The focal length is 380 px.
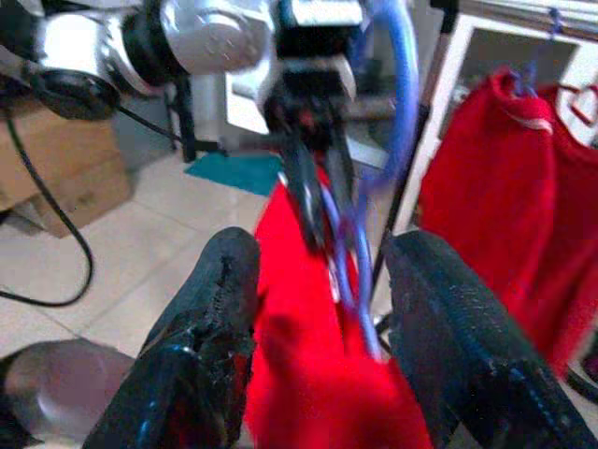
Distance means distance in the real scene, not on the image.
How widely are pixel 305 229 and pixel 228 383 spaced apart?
0.118 meters

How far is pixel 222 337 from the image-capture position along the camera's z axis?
0.064m

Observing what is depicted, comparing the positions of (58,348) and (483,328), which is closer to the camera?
(483,328)

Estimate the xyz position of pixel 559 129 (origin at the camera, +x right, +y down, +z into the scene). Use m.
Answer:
(0.346, -0.119, 0.471)

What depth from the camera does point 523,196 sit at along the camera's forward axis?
18.52 inches

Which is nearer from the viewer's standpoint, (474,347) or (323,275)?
(474,347)

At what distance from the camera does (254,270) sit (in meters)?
0.089

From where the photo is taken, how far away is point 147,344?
0.063 m

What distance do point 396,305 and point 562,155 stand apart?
0.504 m

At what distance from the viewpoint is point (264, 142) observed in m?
0.231

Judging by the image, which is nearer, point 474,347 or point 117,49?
point 474,347

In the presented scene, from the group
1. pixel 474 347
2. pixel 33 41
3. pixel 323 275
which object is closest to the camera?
pixel 474 347

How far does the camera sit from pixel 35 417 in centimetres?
33.1

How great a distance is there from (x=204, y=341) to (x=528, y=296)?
1.726 feet

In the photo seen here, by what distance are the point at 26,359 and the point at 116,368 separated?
8.0cm

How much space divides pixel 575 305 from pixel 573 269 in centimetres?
5.4

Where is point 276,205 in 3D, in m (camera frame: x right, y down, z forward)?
(-0.010, -0.009, 0.207)

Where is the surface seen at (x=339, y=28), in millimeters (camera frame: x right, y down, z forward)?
(24, -99, 188)

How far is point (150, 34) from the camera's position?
10.50 inches

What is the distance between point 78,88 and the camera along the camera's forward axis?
280 mm

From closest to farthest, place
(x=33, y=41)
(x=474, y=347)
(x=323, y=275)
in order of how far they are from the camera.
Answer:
(x=474, y=347) → (x=323, y=275) → (x=33, y=41)

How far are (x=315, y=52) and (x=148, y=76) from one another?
154 millimetres

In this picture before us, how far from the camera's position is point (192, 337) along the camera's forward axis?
0.061 meters
